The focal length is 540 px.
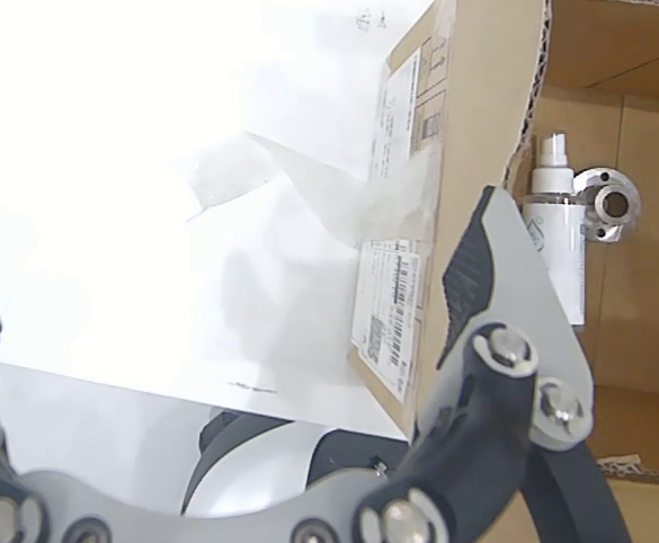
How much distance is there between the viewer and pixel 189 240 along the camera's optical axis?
0.408 meters

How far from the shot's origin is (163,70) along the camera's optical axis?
15.33 inches

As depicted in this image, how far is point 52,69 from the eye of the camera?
0.374m

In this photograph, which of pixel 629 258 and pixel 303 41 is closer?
pixel 303 41

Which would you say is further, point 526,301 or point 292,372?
point 292,372

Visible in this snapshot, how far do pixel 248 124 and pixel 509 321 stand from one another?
0.338 m

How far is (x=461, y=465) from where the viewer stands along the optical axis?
0.081 m

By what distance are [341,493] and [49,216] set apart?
1.270 ft

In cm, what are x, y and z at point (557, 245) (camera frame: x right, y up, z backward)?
(15.4, 2.0, -41.1)

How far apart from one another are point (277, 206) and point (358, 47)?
0.140 meters

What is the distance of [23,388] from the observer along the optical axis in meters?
0.978

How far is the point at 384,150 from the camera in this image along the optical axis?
0.377 m

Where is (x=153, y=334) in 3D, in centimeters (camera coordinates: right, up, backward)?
(-13.3, -5.0, -41.1)

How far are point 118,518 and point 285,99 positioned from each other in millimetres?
379

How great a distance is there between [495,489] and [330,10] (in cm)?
39.8

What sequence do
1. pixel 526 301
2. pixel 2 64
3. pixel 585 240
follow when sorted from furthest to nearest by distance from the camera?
pixel 585 240 > pixel 2 64 > pixel 526 301

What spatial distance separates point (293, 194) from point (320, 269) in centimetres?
6.1

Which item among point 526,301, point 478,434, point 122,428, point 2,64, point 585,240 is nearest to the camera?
point 478,434

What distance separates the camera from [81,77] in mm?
379

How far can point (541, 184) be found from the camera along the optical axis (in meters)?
0.418

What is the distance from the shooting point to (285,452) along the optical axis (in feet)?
2.428

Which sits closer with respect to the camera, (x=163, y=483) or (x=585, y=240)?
(x=585, y=240)

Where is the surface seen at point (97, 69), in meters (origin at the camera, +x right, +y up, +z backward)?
(-0.179, 0.156, -0.380)
